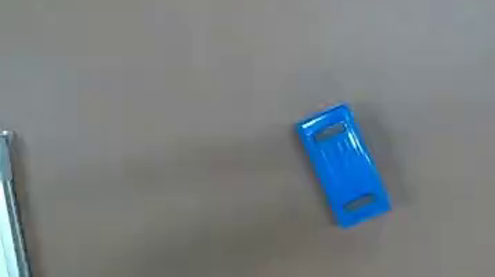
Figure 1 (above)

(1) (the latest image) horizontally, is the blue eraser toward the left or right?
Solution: Right
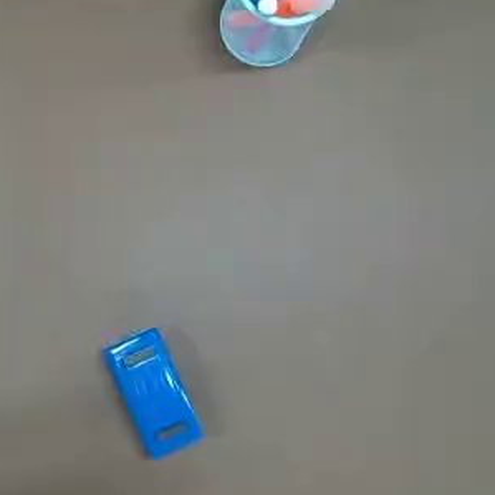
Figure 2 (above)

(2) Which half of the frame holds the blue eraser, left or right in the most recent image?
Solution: Left
